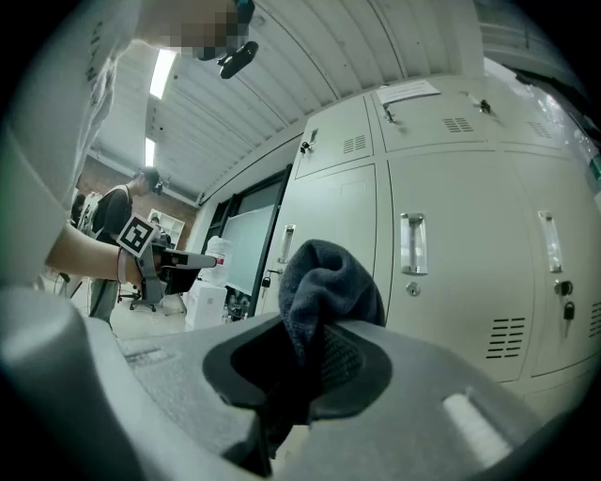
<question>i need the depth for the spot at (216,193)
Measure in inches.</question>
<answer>124.8 inches</answer>
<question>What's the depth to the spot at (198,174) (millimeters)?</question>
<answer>2964 millimeters</answer>
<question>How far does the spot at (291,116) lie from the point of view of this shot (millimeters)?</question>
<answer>1480 millimeters</answer>
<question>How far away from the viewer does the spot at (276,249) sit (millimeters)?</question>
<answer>401 millimeters</answer>
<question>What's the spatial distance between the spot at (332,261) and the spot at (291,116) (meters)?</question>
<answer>2.123 meters</answer>
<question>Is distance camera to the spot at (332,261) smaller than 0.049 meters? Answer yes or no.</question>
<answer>No</answer>
